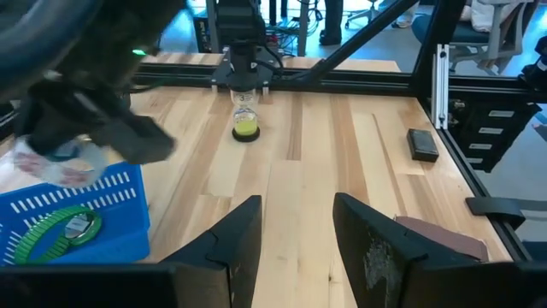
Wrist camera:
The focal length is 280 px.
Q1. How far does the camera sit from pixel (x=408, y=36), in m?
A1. about 3.066 m

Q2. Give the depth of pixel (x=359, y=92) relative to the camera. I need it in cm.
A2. about 56.6 cm

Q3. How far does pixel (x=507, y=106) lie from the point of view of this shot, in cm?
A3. about 54.5 cm

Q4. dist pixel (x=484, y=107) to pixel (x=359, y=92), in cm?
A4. about 25.1 cm

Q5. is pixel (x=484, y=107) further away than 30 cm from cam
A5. yep

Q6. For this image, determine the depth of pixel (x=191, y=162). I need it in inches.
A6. about 16.2 in

